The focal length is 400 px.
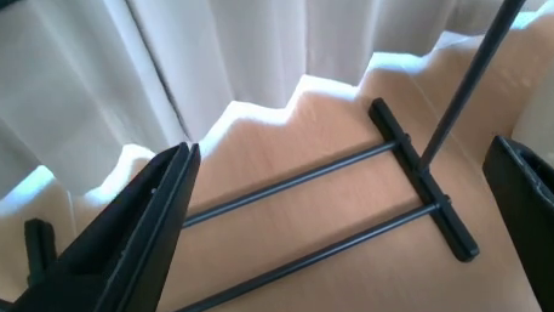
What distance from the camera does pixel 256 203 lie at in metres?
0.826

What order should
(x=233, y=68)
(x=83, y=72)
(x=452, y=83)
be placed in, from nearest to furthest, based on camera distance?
1. (x=83, y=72)
2. (x=233, y=68)
3. (x=452, y=83)

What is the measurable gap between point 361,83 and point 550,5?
61.9 cm

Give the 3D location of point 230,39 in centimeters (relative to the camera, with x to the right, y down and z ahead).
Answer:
(-8.2, -21.2, 74.3)

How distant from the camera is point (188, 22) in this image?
25.91 inches

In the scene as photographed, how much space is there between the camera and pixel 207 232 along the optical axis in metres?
0.800

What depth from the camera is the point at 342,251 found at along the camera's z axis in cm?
76.1

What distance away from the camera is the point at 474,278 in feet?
2.356

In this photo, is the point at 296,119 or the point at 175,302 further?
the point at 296,119

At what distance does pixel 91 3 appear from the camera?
52.1 cm

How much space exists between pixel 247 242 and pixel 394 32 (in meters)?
0.579

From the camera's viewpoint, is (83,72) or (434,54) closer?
(83,72)

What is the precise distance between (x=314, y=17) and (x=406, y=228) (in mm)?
459

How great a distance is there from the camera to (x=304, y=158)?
2.871 feet

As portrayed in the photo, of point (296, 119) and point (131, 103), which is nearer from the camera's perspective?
point (131, 103)

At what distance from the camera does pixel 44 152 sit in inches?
27.27

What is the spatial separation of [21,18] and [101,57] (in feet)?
0.341

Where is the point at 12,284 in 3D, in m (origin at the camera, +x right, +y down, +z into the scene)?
(-0.476, 0.234, 0.755)

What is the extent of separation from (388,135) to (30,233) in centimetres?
73.9

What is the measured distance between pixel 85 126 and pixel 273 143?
36.8cm

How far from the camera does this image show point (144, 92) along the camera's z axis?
2.187 feet

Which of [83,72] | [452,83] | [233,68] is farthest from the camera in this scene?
[452,83]

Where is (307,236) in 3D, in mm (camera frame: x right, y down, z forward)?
(60, 157, 783)
